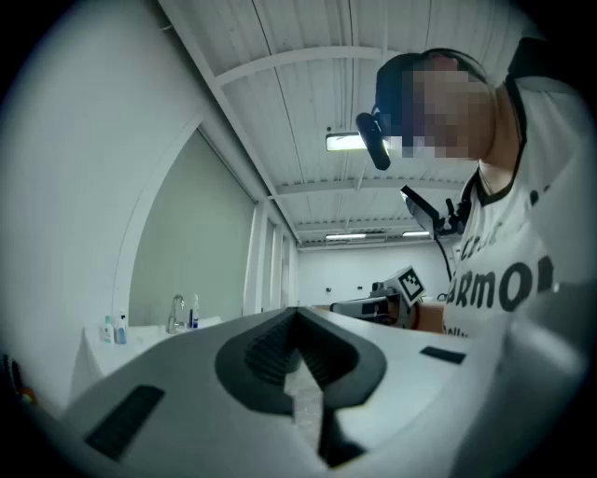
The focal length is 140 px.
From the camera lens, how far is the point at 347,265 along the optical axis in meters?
3.75

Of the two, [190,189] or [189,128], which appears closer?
[189,128]

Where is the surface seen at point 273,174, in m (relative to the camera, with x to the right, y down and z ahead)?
(-0.357, -1.036, 2.099)

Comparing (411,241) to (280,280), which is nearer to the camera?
(280,280)

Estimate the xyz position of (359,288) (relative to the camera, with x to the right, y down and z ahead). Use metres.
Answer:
(1.697, 1.331, 3.483)

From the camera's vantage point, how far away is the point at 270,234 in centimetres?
292.2

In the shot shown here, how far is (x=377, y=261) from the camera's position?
3.64 metres

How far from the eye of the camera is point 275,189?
2224 millimetres

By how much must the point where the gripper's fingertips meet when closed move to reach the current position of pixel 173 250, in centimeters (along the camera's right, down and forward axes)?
(-96.0, 3.3, 77.4)

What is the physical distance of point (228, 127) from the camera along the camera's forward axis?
1207 millimetres

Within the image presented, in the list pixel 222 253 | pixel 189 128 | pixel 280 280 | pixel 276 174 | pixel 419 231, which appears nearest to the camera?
pixel 189 128

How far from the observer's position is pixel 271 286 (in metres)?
2.73

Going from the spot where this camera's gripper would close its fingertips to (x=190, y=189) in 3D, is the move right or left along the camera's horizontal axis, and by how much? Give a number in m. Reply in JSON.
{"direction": "left", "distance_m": 0.945}

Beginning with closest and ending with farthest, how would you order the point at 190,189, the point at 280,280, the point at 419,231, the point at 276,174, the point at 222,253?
the point at 190,189, the point at 222,253, the point at 276,174, the point at 280,280, the point at 419,231

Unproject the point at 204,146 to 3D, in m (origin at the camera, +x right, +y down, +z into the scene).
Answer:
(-0.936, -0.956, 1.137)

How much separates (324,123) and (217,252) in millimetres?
1867

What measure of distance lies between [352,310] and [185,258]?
1286 millimetres

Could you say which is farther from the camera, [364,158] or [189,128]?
[364,158]

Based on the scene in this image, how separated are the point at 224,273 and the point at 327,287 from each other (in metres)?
2.86

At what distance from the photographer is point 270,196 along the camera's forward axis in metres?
2.32

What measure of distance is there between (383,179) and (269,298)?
3.02 meters

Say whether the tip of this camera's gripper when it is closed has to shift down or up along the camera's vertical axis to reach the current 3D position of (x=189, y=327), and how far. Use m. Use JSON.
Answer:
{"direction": "down", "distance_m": 0.539}

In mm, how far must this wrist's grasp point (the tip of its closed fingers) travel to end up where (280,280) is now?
2807

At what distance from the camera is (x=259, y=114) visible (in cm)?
120.5

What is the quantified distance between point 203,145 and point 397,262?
484.1cm

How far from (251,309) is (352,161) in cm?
253.6

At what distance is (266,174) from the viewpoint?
6.083ft
